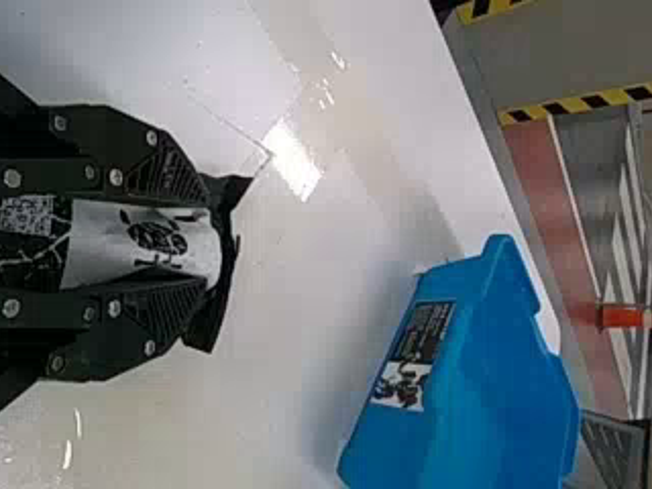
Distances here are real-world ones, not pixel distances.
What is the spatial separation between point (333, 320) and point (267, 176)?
0.359 feet

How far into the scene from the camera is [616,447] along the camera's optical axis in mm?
1790

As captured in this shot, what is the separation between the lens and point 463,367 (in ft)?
1.462

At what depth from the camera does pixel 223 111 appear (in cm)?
24.9

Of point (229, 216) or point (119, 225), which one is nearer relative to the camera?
point (119, 225)

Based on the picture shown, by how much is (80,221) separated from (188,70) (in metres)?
0.117

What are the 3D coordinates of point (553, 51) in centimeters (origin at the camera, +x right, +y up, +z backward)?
(108.6, 92.3, -204.8)

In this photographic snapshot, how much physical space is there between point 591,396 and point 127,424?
180.60 inches

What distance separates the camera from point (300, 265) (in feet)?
0.941

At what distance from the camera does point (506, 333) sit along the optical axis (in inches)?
16.58

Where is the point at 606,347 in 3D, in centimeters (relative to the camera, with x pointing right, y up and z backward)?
(282.1, -103.8, -430.5)

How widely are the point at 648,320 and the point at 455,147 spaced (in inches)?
194.56

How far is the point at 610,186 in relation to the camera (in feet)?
15.552

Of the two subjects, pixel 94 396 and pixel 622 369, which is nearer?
pixel 94 396

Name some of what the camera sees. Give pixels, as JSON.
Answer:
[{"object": "black packet", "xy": [143, 243]}]

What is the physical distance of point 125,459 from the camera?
20.3 centimetres

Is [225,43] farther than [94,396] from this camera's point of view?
Yes

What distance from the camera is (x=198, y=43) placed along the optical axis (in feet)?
0.784
